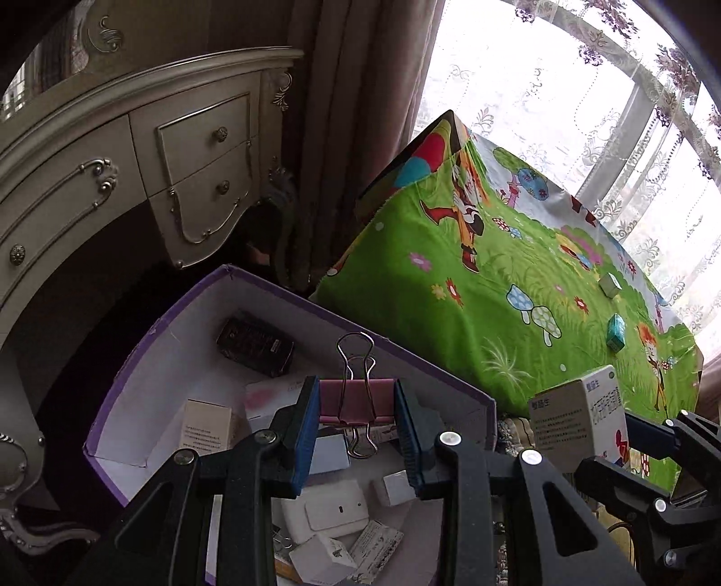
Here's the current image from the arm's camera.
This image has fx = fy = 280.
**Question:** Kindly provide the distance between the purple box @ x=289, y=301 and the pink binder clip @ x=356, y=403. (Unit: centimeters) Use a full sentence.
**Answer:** Going straight from the purple box @ x=289, y=301 to the pink binder clip @ x=356, y=403 covers 16.1 centimetres.

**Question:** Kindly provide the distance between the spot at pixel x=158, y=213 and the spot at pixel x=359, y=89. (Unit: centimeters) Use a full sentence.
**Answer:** Going straight from the spot at pixel x=158, y=213 to the spot at pixel x=359, y=89 covers 45.3 centimetres.

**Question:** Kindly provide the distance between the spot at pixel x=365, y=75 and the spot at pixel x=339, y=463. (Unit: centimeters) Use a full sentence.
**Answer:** Going straight from the spot at pixel x=365, y=75 to the spot at pixel x=339, y=463 covers 64.7 centimetres.

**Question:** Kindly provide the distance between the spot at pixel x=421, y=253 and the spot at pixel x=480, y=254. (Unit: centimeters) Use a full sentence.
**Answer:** Going straight from the spot at pixel x=421, y=253 to the spot at pixel x=480, y=254 covers 13.5 centimetres.

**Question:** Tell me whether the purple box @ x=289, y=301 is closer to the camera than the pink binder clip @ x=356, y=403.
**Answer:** no

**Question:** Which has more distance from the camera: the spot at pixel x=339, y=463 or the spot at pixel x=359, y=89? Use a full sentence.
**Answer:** Out of the spot at pixel x=359, y=89 and the spot at pixel x=339, y=463, the one further from the camera is the spot at pixel x=359, y=89.

